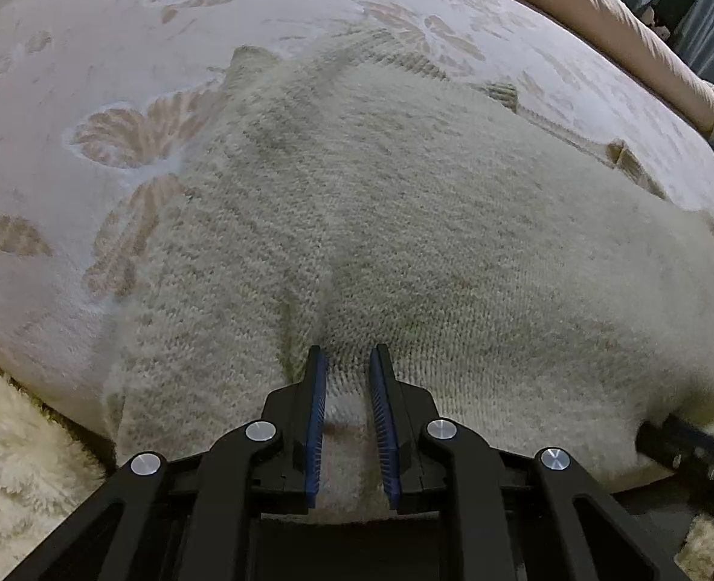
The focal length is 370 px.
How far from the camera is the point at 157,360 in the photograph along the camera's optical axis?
0.10 m

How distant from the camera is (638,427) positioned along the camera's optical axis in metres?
0.15

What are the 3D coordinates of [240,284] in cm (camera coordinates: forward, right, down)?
(11.7, -3.8, -0.2)

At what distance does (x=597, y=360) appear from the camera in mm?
147

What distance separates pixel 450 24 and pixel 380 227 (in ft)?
1.20

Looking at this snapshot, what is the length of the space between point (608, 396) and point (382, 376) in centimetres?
12.4

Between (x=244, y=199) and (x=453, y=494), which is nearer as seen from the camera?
(x=453, y=494)

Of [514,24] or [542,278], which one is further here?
[514,24]

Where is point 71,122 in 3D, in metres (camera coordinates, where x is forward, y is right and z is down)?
(0.141, -0.153, -0.088)

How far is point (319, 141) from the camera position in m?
0.15

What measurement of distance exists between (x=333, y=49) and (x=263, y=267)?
0.462 ft

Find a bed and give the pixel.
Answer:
(58, 41)

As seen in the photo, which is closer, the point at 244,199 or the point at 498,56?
the point at 244,199

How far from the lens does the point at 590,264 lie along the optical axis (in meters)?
0.17

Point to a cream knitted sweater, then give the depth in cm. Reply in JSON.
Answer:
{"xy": [402, 223], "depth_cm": 14.2}

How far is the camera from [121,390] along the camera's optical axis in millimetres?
94

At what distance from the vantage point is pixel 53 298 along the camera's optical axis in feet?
0.37

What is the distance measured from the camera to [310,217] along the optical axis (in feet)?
0.43

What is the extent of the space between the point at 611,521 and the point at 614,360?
0.422 feet
